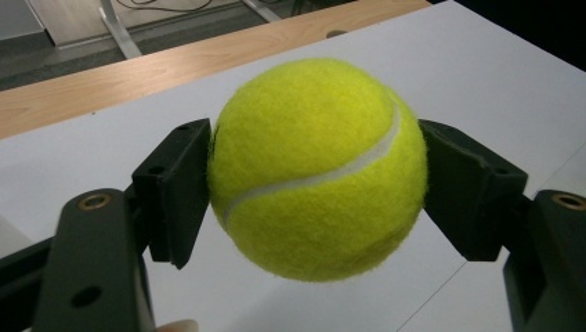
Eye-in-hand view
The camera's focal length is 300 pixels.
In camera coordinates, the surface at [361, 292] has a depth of 21.1 cm.
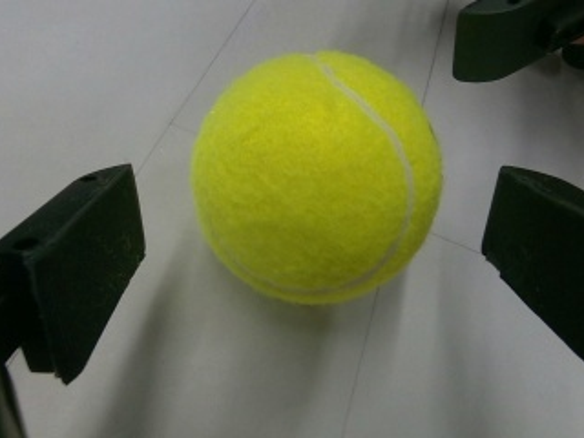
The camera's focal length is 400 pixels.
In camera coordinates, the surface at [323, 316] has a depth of 12.9 cm.
